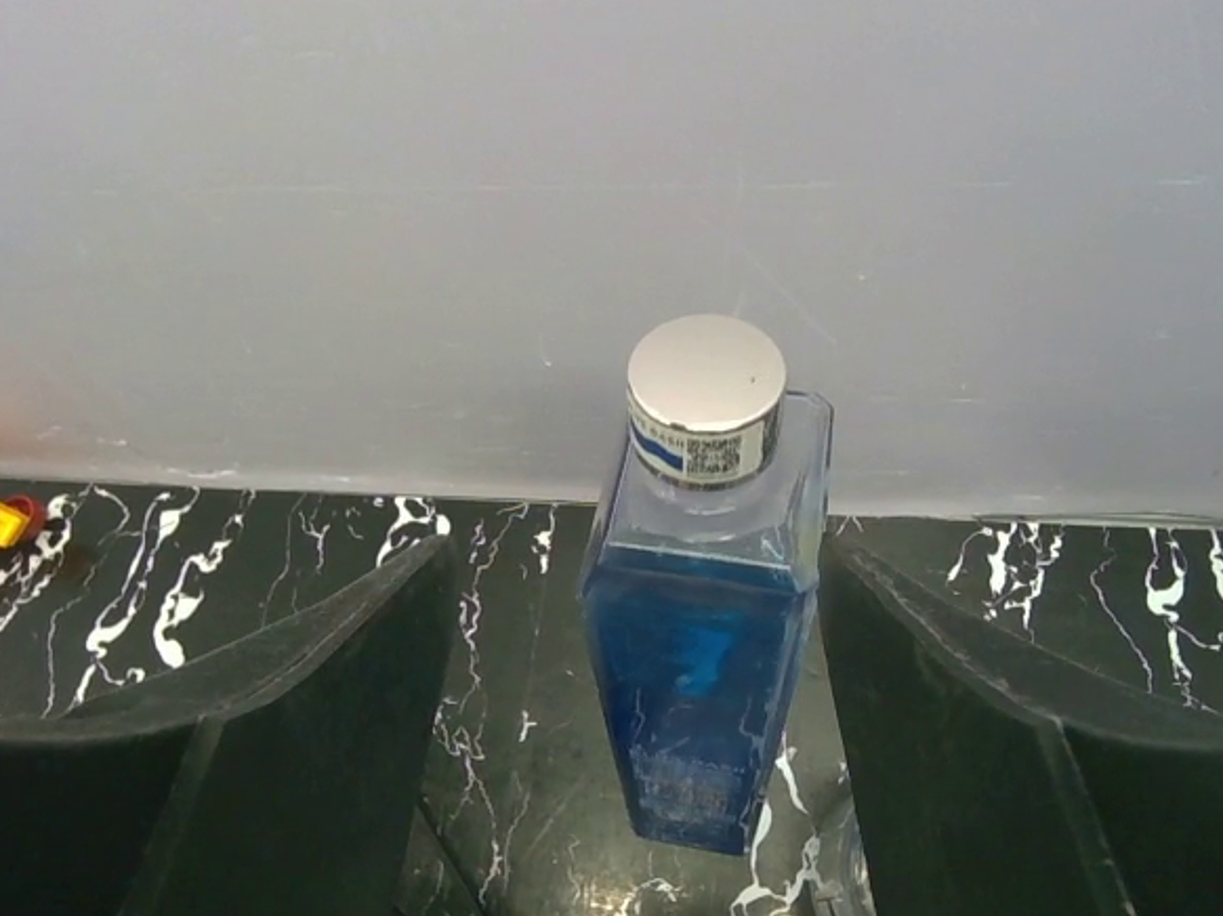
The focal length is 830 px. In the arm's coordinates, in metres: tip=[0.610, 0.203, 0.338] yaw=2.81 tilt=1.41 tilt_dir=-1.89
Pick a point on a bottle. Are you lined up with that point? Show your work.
Bottle: pixel (700, 574)
Where the gripper would land, going straight down: (635, 556)
Error right in the image ≈ 0.011 m
Error up in the image ≈ -0.004 m
Image right, in the arm's axes = (cos(yaw), sin(yaw)) = (cos(2.81), sin(2.81)) = (-0.946, 0.326)
Image up, in the arm's axes = (-sin(yaw), cos(yaw)) = (-0.326, -0.946)
Move = error right × image right + error up × image up = 0.011 × (-0.946, 0.326) + (-0.004) × (-0.326, -0.946) = (-0.009, 0.007) m
Target = tip + move = (0.610, 0.203) + (-0.009, 0.007) = (0.601, 0.210) m
Length of the move = √((-0.009)² + 0.007²) = 0.011 m
Lined up (within 0.02 m)? 0.011 < 0.02, so yes
